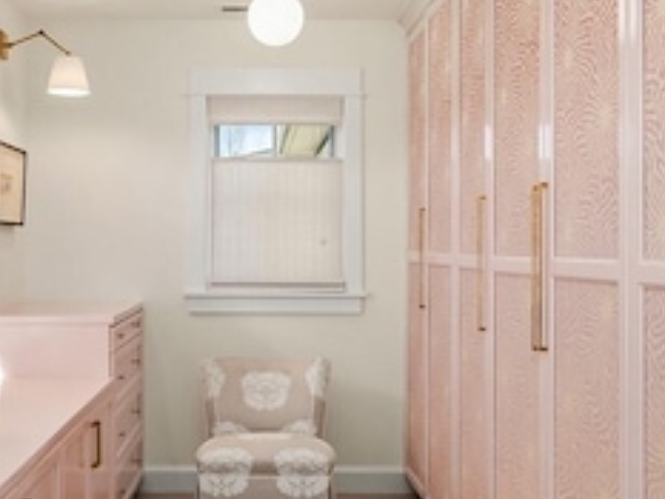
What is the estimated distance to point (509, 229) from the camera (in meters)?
3.00

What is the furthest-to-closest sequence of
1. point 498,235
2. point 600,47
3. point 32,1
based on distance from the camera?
point 32,1, point 498,235, point 600,47

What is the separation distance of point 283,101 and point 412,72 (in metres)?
0.71

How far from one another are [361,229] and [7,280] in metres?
1.89

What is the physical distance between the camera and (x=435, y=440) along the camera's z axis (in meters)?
4.17

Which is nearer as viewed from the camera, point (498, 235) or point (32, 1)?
point (498, 235)

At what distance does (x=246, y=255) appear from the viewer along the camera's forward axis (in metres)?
4.92

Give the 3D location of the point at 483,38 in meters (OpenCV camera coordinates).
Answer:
(0.53, -0.75, 3.35)

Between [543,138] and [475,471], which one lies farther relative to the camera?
[475,471]

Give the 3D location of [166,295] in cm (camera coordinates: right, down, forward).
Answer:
(-91, 25, 484)

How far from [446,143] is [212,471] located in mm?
1719

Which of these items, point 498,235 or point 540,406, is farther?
point 498,235

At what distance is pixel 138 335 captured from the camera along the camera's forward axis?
15.1 ft

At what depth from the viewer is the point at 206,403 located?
14.5 ft

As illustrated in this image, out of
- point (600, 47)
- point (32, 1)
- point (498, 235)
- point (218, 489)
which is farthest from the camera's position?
point (32, 1)

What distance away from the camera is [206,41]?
491cm

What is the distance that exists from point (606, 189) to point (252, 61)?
10.0 ft

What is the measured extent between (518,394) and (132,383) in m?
2.18

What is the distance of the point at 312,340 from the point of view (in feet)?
16.1

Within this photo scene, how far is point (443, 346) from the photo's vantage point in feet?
13.0

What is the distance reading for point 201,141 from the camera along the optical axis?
487cm

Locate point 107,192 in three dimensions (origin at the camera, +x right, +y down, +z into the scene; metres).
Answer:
(-1.24, -0.31, 4.83)

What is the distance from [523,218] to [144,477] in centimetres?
283
